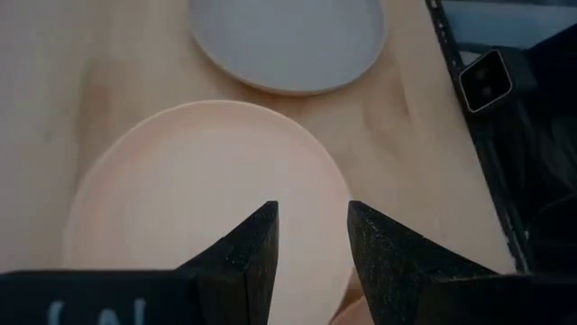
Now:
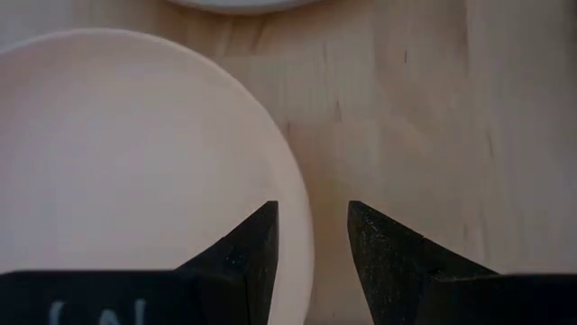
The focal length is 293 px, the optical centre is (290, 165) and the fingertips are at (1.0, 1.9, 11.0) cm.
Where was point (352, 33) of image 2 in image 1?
[350, 108]
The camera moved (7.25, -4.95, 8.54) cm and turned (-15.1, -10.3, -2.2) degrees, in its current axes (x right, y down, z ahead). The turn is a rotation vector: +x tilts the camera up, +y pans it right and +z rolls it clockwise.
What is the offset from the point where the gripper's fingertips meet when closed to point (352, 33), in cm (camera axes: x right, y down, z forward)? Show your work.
Same point in image 1: (350, 108)
Lens distortion: small
With the camera's turn undone = (350, 108) rotated by (15.1, 10.3, 2.2) degrees = (421, 19)
Parallax in x = 421 - 352 = 69 px
Pixels from centre = 421 - 290 = 131 px
Depth = (focal length · move right - pixels from centre · move ahead) / parallax = (293 · 7.25 - 131 · 8.54) / 69 = (2124.25 - 1118.74) / 69 = 1005.51 / 69 = 14.6 cm
Right of the camera = (x - centre x) · depth / focal length = (352 - 290) · 14.6 / 293 = 3.1 cm
Down from the camera = (y - centre y) · depth / focal length = (33 - 165) · 14.6 / 293 = -6.6 cm
Offset = (right, down, depth) - fingertips = (3.1, -6.6, 14.6) - (1.0, 1.9, 11.0) = (2.1, -8.5, 3.6) cm
Between the fingers? no
